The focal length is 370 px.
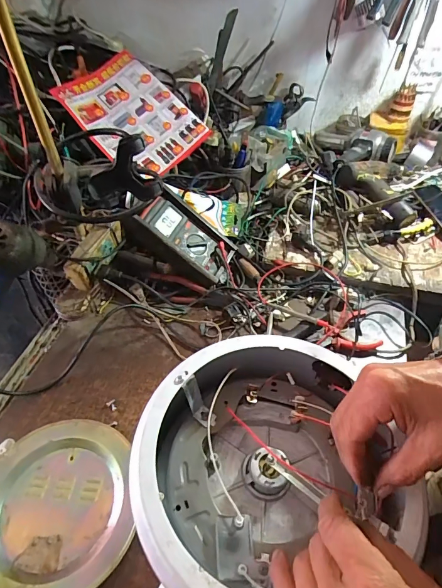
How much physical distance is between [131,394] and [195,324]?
16.0cm

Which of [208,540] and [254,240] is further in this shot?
[254,240]

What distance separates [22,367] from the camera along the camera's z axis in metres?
0.60

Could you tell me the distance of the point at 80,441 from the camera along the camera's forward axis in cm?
49.6

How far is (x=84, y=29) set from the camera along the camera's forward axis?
0.91m

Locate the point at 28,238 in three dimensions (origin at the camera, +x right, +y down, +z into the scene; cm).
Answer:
(-24.3, -7.0, 46.1)

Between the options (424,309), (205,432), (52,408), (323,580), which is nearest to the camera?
(323,580)

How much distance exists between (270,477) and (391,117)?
929mm

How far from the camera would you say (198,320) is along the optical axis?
65.0 cm

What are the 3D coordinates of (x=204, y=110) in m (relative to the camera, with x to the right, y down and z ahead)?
(-0.042, -0.467, 0.926)

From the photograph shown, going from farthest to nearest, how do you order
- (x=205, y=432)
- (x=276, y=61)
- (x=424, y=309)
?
1. (x=276, y=61)
2. (x=424, y=309)
3. (x=205, y=432)

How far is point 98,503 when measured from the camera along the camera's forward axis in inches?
17.72

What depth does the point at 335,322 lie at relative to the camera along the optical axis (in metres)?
0.66

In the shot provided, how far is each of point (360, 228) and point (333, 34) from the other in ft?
1.53

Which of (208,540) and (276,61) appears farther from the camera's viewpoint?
(276,61)

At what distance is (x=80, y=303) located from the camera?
2.121 ft

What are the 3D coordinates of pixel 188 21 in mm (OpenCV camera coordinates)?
(-95, -786, 1051)

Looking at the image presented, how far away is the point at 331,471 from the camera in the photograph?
0.37 metres

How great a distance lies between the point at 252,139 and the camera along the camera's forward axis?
83.1 cm

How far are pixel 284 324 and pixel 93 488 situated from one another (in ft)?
1.27

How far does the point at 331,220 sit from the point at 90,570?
0.73m

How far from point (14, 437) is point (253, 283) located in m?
0.46

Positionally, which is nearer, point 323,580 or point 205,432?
point 323,580
